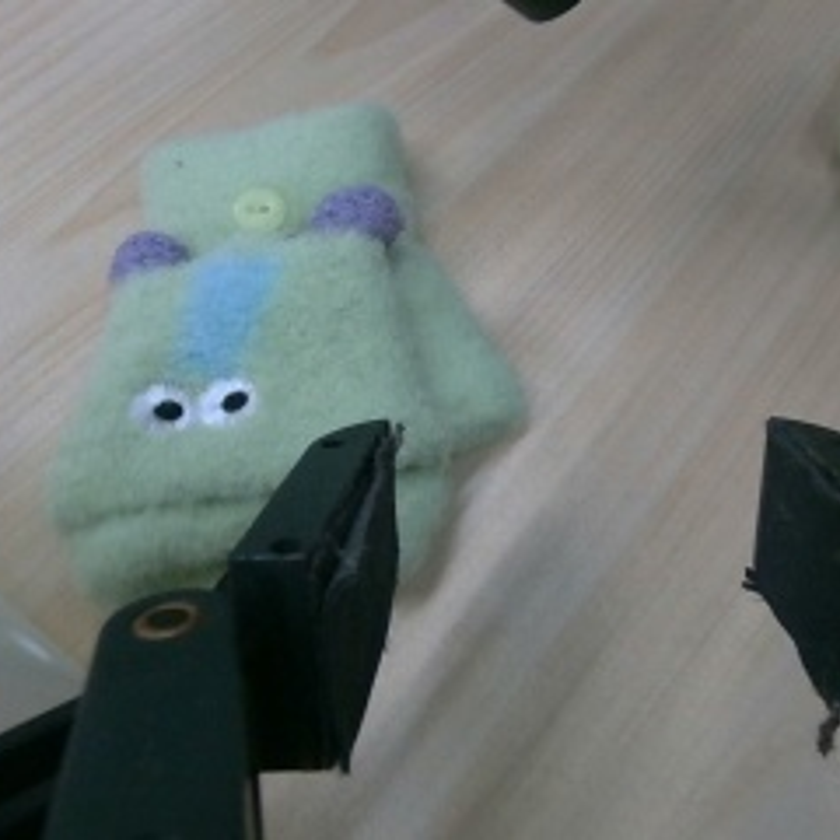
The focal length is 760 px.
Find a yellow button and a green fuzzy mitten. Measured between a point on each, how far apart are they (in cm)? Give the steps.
Yellow button: at (260, 208), depth ≈ 17.5 cm
Green fuzzy mitten: at (271, 344), depth ≈ 14.2 cm
Difference in the image plane ≈ 3.8 cm
Depth difference = 17.5 − 14.2 = 3.3 cm
Total distance = √(difference in the image plane² + depth difference²) = √(3.8² + 3.3²) = 5.0 cm
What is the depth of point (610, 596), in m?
0.14
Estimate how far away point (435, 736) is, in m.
0.13
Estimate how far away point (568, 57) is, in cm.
21.1
